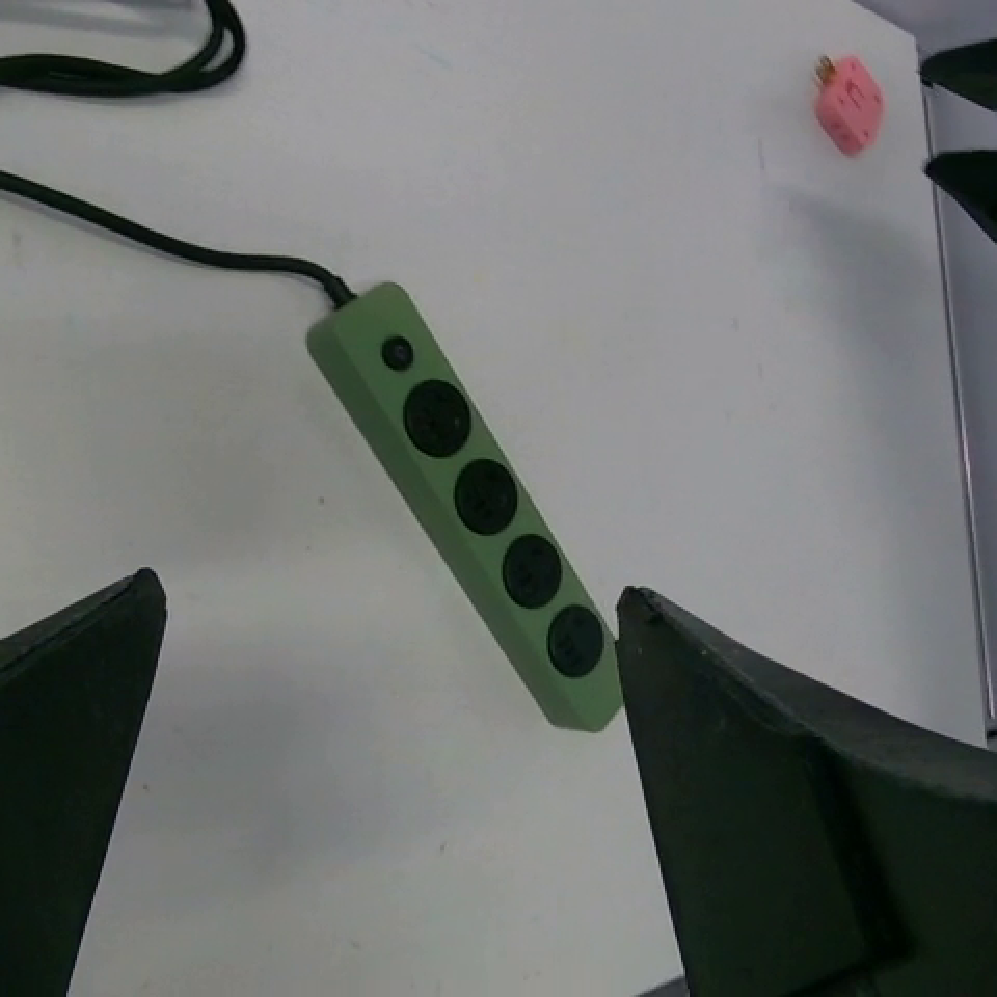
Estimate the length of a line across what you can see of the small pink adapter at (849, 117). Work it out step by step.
Real size ≈ 7.4 cm
Endpoints: (849, 57), (849, 154)
Size in pixels = 154 - 57 = 97 px
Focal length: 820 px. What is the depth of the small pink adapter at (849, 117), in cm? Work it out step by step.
Distance = focal length * real size / size in pixels = 820 * 7.4 / 97 = 62.6 cm
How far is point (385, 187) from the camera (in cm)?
41.1
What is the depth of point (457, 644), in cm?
41.1
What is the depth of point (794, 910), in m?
0.079
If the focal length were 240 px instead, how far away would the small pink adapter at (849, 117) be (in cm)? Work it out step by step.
Distance = focal length * real size / size in pixels = 240 * 7.4 / 97 = 18.3 cm
